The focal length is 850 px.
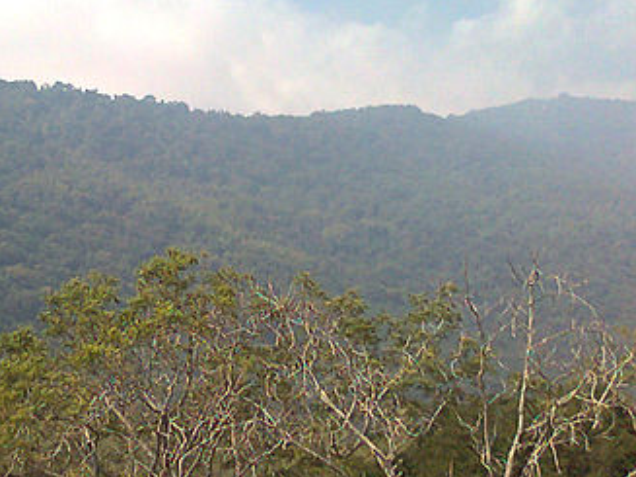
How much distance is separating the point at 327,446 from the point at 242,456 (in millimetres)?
5062

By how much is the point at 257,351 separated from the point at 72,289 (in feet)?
17.8

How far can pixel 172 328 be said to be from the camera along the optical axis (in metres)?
22.0

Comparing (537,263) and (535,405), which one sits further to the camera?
(535,405)

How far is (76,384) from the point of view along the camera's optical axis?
22.1m

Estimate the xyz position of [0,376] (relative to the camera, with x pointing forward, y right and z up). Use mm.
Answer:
(24194, -9234, -4108)

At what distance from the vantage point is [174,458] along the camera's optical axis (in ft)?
73.0

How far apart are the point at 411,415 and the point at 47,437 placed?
9683 millimetres

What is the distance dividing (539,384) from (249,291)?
710 cm

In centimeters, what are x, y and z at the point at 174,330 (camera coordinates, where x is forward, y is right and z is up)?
(2216, -377, -237)

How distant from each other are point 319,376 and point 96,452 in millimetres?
6370

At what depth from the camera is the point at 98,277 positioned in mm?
24353

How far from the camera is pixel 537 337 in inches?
699

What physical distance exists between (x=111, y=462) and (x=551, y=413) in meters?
14.9

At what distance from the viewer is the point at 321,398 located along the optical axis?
63.8ft

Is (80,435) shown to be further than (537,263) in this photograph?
Yes

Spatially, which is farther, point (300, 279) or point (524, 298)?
point (300, 279)

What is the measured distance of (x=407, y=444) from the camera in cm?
1924

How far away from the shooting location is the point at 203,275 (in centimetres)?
2354

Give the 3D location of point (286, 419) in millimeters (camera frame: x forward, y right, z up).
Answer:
(22366, -918, -4490)

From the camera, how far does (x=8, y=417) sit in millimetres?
22721
